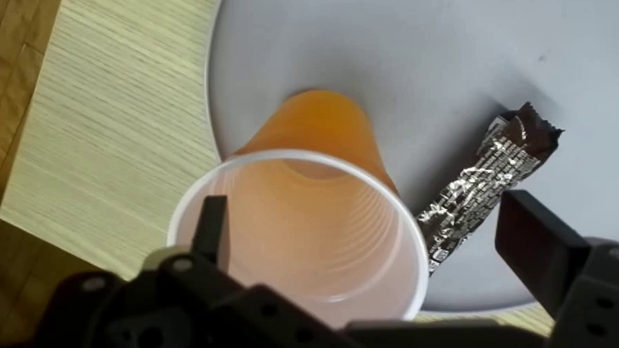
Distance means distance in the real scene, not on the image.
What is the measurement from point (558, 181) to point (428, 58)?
3.92 inches

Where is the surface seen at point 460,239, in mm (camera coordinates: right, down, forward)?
(80, 35, 278)

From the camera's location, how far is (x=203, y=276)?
10.6cm

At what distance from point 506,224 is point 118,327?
0.117 metres

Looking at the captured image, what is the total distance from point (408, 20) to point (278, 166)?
3.86 inches

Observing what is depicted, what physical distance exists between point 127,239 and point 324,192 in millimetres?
149

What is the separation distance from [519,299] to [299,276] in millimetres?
159

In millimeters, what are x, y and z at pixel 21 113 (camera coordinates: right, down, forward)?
(-660, -138, 1096)

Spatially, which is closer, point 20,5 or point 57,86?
point 57,86

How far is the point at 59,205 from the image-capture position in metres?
0.319

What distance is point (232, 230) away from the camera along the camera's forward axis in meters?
0.216

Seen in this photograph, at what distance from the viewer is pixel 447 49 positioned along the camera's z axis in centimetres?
25.7

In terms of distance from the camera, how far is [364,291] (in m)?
0.209

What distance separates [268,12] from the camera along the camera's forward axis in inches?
9.95

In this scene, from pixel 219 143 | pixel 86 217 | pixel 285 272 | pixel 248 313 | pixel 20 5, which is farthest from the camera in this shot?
pixel 20 5

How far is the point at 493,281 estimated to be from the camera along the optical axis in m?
0.311

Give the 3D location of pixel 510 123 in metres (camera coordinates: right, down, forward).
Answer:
(0.096, -0.024, 0.248)

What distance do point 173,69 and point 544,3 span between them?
19.1 cm

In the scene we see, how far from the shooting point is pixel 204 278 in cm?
10.4

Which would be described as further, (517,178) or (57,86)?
(57,86)

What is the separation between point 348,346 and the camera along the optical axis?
0.081 metres

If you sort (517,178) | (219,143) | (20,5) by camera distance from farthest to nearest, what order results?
(20,5) → (219,143) → (517,178)
